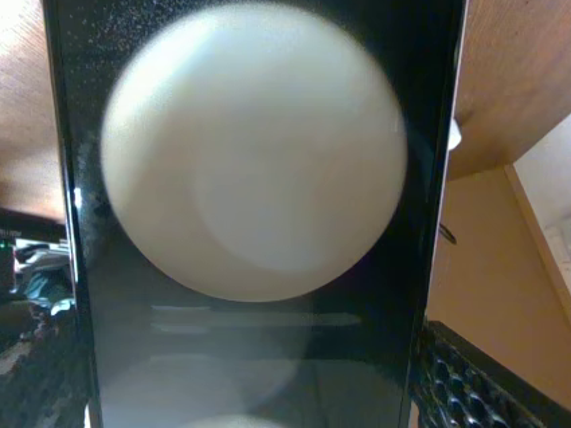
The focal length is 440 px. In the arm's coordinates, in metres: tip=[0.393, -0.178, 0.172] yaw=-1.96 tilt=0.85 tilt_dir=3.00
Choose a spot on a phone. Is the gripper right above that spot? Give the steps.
Phone: at (206, 360)
Going straight down, the gripper lands at: (254, 341)
Error right in the image ~ -0.012 m
Error up in the image ~ 0.000 m
Image right, in the arm's axes = (cos(yaw), sin(yaw)) = (cos(-1.96), sin(-1.96)) = (-0.379, -0.925)
Image up, in the arm's axes = (-sin(yaw), cos(yaw)) = (0.925, -0.379)
Move = error right * image right + error up * image up = -0.012 * (-0.379, -0.925) + 0.000 * (0.925, -0.379) = (0.005, 0.011) m
Target = tip + move = (0.393, -0.178) + (0.005, 0.011) = (0.398, -0.167) m
Length of the move = sqrt(0.005**2 + 0.011**2) = 0.012 m
Lined up (within 0.02 m)? 0.012 < 0.02, so yes
